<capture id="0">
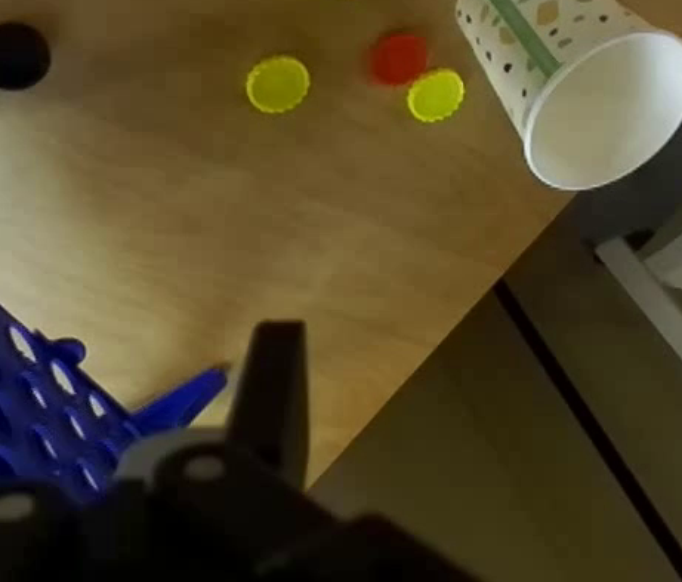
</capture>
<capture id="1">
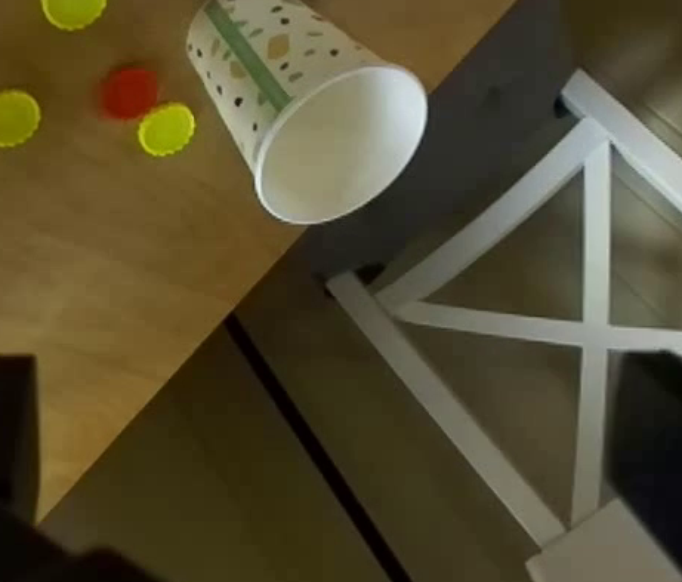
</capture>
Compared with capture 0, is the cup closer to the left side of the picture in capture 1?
yes

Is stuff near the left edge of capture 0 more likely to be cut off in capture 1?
yes

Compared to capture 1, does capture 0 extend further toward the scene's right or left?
left

